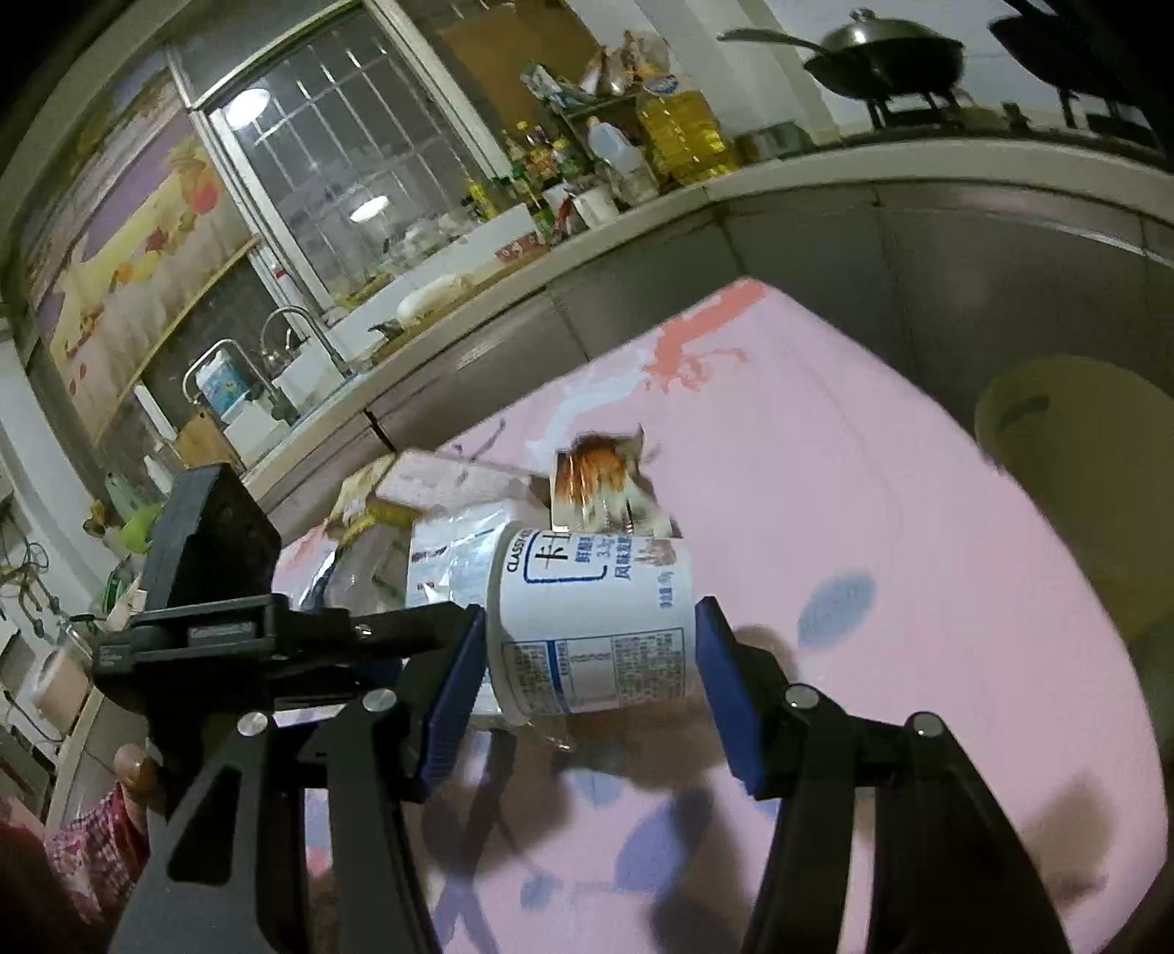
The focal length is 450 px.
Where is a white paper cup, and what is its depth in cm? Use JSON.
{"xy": [588, 614], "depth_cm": 12.5}
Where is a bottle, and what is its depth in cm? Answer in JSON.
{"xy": [687, 140], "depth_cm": 78.4}
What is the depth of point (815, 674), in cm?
14.9
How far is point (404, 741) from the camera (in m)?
0.07
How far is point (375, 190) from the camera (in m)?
1.05
